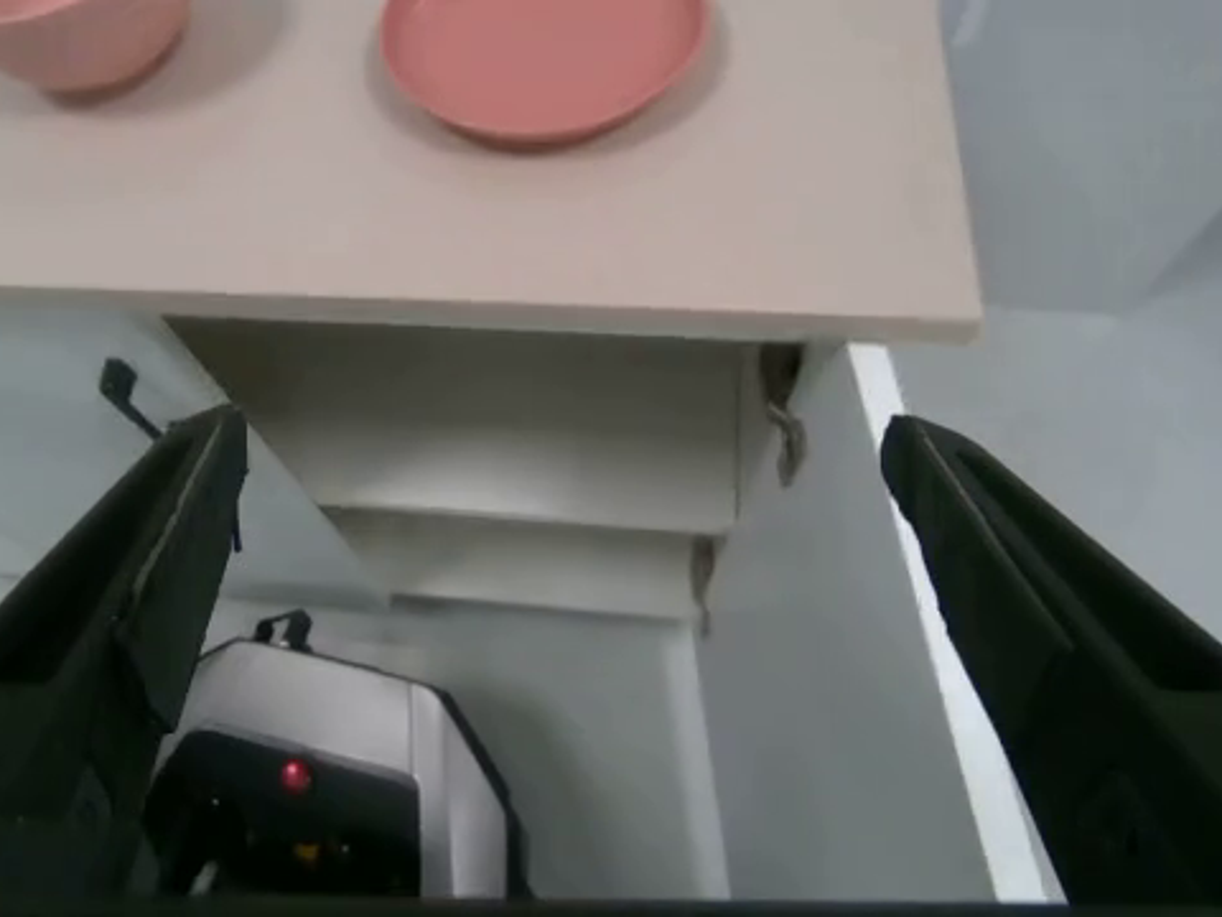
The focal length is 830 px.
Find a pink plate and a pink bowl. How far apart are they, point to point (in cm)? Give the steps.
Pink plate: pixel (530, 72), depth ≈ 41.9 cm
Pink bowl: pixel (72, 47), depth ≈ 42.3 cm
Gap across the image ≈ 23.5 cm
Depth gap = 42.3 - 41.9 = 0.4 cm
Total distance = √(gap across the image² + depth gap²) = √(23.5² + 0.4²) = 23.5 cm
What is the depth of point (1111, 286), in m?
1.196
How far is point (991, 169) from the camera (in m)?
1.032
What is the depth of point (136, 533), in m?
0.093
